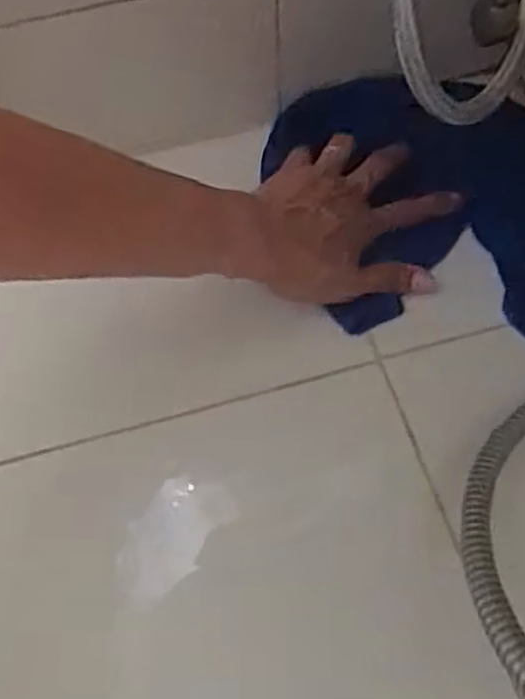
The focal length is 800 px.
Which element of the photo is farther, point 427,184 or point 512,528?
point 427,184

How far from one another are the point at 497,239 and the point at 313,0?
0.190m

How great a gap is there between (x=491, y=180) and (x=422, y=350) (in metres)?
0.130

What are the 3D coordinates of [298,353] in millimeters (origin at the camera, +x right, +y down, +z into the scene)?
(22, 2, 479)

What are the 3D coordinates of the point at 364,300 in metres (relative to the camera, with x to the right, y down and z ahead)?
(0.061, -0.030, 0.479)

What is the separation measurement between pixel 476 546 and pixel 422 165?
0.268m

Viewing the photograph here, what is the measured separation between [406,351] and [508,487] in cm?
9.8

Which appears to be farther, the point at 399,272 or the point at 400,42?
the point at 399,272

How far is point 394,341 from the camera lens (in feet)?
1.568

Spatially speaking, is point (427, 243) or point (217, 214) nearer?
point (217, 214)

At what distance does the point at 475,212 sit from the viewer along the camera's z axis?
517 mm

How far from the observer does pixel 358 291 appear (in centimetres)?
47.7

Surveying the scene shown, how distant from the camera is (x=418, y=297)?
0.490 metres

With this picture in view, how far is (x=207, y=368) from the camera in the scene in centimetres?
48.4

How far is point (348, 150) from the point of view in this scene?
499 mm

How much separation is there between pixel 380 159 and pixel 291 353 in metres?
0.139

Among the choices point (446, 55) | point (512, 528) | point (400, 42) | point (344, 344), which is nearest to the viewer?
point (400, 42)

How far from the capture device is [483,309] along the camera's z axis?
1.607ft

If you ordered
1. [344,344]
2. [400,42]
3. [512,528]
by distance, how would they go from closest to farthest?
[400,42] < [512,528] < [344,344]

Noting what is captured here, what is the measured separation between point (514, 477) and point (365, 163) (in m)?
0.211

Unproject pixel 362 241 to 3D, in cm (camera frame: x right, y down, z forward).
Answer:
(6.0, -6.5, 48.1)

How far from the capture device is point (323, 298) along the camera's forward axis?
1.569ft

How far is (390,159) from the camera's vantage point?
0.511 metres
